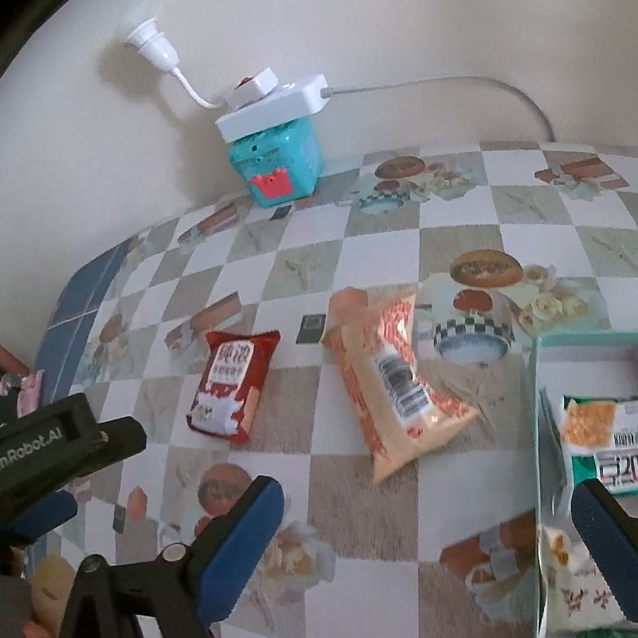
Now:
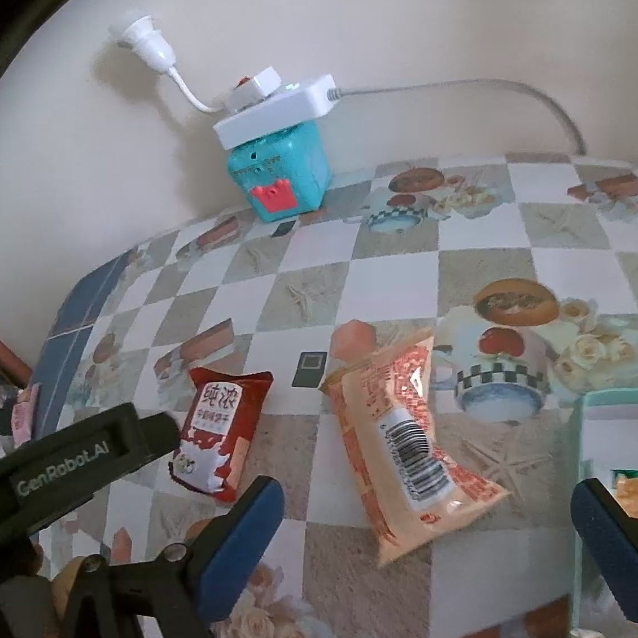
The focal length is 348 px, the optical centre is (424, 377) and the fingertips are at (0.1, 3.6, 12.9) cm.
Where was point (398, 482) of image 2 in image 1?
[389, 403]
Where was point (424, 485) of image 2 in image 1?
[410, 403]
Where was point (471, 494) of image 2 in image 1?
[447, 413]
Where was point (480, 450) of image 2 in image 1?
[455, 387]
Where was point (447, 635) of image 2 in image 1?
[434, 546]
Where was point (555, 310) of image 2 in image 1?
[519, 275]
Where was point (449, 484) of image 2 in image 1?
[429, 404]
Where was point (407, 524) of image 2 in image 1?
[397, 438]
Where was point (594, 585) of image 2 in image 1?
[555, 491]
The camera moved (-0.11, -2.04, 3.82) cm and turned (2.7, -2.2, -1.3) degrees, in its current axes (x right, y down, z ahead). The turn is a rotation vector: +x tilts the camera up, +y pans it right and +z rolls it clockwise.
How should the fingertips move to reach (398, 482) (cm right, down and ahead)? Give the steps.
Same point in image 1: (389, 403)
Lens distortion: small
Without the rotation = (389, 403) rotated by (-2.7, 2.2, 1.3) degrees = (402, 419)
Disparity in y = 419 − 482 = -63 px
Pixels from centre = 419 − 377 = 42 px
Depth = (focal length × move down − pixels from centre × move ahead) ÷ disparity = (348 × (-2.04) − 42 × 3.82) ÷ (-63) = (-709.92 − 160.44) ÷ (-63) = -870.36 ÷ (-63) = 13.8 cm
Right of the camera = (x − centre x) × depth ÷ focal length = (398 − 424) × 13.8 ÷ 348 = -1.0 cm
Down from the camera = (y − centre y) × depth ÷ focal length = (482 − 377) × 13.8 ÷ 348 = 4.2 cm
Offset = (right, down, depth) − fingertips = (-1.0, 4.2, 13.8) − (0.1, 3.6, 12.9) = (-1.1, 0.6, 0.9) cm
Between the fingers? maybe
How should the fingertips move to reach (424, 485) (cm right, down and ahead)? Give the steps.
Same point in image 1: (410, 403)
Lens distortion: small
Without the rotation = (410, 403) rotated by (-2.7, 2.2, 1.3) degrees = (423, 419)
Disparity in y = 419 − 485 = -66 px
Pixels from centre = 419 − 377 = 42 px
Depth = (focal length × move down − pixels from centre × move ahead) ÷ disparity = (348 × (-2.04) − 42 × 3.82) ÷ (-66) = (-709.92 − 160.44) ÷ (-66) = -870.36 ÷ (-66) = 13.2 cm
Right of the camera = (x − centre x) × depth ÷ focal length = (424 − 424) × 13.2 ÷ 348 = 0.0 cm
Down from the camera = (y − centre y) × depth ÷ focal length = (485 − 377) × 13.2 ÷ 348 = 4.1 cm
Offset = (right, down, depth) − fingertips = (0.0, 4.1, 13.2) − (0.1, 3.6, 12.9) = (-0.1, 0.5, 0.3) cm
Between the fingers? yes
